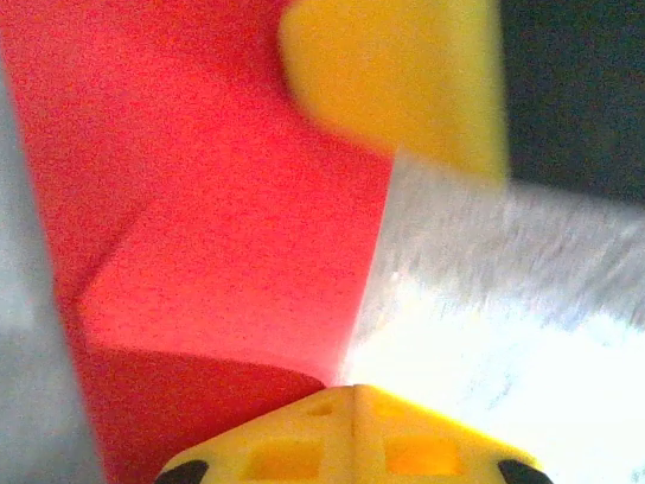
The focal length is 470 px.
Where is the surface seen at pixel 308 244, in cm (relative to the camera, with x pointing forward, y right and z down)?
(8.5, -0.2, 0.1)

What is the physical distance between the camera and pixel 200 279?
2.97 inches

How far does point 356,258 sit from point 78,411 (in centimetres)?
5.3

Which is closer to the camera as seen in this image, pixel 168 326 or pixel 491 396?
pixel 168 326

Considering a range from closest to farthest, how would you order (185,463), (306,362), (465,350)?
(185,463) → (306,362) → (465,350)

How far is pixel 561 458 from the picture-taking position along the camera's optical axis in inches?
5.45

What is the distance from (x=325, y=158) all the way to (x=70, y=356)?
2.03 inches

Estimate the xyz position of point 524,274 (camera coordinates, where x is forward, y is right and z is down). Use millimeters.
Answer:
(118, 52, 8)

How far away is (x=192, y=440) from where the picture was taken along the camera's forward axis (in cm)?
7.8

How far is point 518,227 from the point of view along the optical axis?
11.5 centimetres

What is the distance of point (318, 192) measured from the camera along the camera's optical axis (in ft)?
0.278

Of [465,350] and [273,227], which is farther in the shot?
[465,350]

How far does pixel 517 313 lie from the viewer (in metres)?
0.119

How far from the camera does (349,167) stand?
87 mm

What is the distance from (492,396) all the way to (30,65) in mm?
118

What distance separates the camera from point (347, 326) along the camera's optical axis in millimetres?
93

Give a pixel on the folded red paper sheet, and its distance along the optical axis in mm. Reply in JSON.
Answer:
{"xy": [196, 191], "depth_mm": 73}

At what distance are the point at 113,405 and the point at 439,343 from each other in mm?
68
